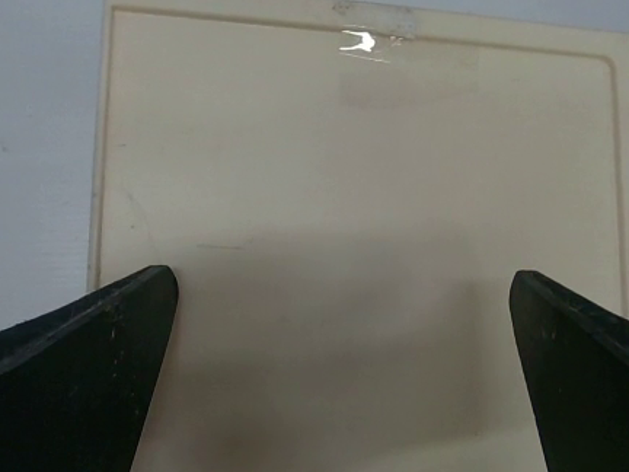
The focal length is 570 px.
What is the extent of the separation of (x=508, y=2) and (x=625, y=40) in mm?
282

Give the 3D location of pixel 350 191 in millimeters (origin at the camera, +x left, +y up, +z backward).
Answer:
(-11, 13, -168)

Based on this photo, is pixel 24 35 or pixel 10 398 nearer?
pixel 10 398

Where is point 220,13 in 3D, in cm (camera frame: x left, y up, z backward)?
(2.7, 6.5, -16.6)

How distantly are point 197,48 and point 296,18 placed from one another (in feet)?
0.100

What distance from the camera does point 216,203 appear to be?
0.536ft

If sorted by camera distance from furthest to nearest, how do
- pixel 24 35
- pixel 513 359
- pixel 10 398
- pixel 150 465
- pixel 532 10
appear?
pixel 532 10 > pixel 24 35 > pixel 513 359 > pixel 150 465 > pixel 10 398

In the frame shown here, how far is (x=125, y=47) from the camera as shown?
0.163m

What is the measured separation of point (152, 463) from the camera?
0.475 ft

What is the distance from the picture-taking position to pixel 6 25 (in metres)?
0.383

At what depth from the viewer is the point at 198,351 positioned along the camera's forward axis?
154 mm

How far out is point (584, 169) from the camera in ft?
0.584

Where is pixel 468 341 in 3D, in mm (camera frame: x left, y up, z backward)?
(-45, -31, -164)

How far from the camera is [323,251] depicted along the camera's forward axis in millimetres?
165

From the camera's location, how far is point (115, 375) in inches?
4.68

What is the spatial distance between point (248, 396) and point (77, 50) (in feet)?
1.054

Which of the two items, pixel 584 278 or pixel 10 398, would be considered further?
pixel 584 278

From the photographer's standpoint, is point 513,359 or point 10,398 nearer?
point 10,398

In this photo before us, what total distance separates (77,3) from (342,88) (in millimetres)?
299

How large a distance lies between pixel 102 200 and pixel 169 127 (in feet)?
0.088

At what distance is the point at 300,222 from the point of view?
0.166m

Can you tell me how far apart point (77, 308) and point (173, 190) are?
0.055 meters

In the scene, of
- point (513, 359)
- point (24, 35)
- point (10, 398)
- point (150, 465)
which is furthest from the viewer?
point (24, 35)
